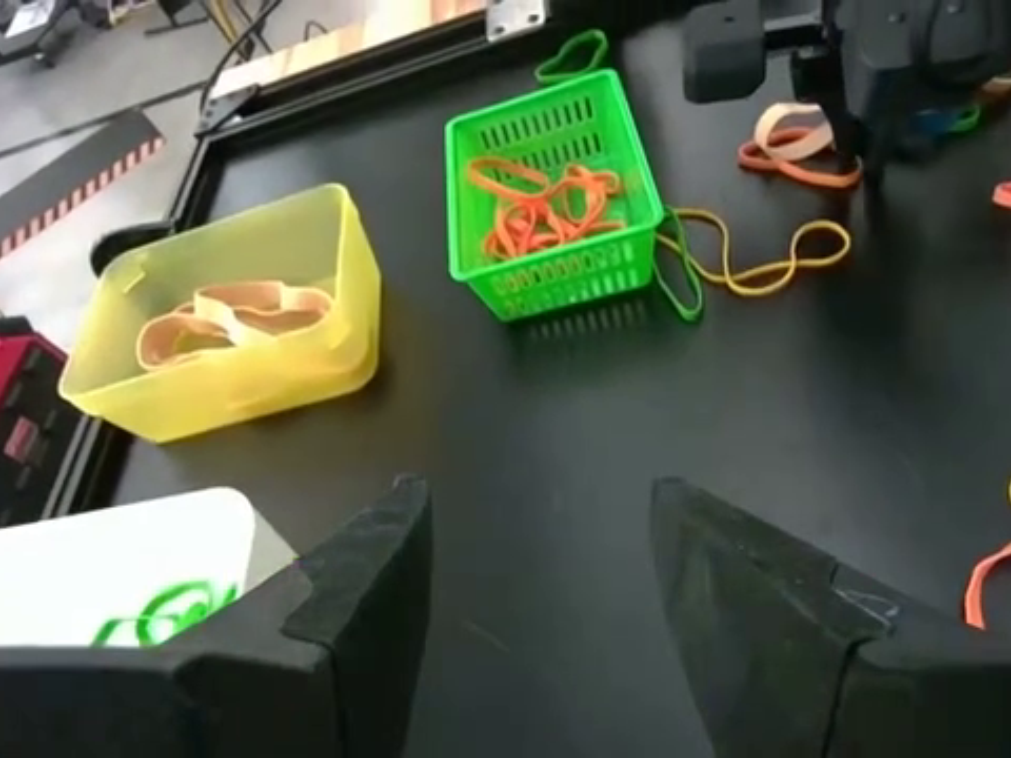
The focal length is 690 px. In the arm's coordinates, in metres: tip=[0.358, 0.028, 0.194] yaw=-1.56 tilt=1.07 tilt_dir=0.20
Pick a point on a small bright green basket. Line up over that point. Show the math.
Small bright green basket: pixel (567, 125)
Spot straight below the gripper: (678, 755)
Error right in the picture ≈ -0.003 m
Error up in the picture ≈ 0.365 m
Picture right, in the arm's axes = (cos(yaw), sin(yaw)) = (cos(-1.56), sin(-1.56)) = (0.011, -1.000)
Picture up, in the arm's axes = (-sin(yaw), cos(yaw)) = (1.000, 0.011)
Move = error right * picture right + error up * picture up = -0.003 * (0.011, -1.000) + 0.365 * (1.000, 0.011) = (0.365, 0.007) m
Target = tip + move = (0.358, 0.028) + (0.365, 0.007) = (0.723, 0.035) m
Length of the move = sqrt(0.365^2 + 0.007^2) = 0.365 m
Lined up already (within 0.02 m)? 0.365 >= 0.02, so no
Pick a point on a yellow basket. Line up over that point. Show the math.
Yellow basket: pixel (295, 241)
Spot straight below the gripper: (678, 755)
Error right in the picture ≈ -0.189 m
Error up in the picture ≈ 0.305 m
Picture right, in the arm's axes = (cos(yaw), sin(yaw)) = (cos(-1.56), sin(-1.56)) = (0.011, -1.000)
Picture up, in the arm's axes = (-sin(yaw), cos(yaw)) = (1.000, 0.011)
Move = error right * picture right + error up * picture up = -0.189 * (0.011, -1.000) + 0.305 * (1.000, 0.011) = (0.303, 0.192) m
Target = tip + move = (0.358, 0.028) + (0.303, 0.192) = (0.661, 0.220) m
Length of the move = sqrt(0.303^2 + 0.192^2) = 0.359 m
Lined up already (within 0.02 m)? 0.359 >= 0.02, so no
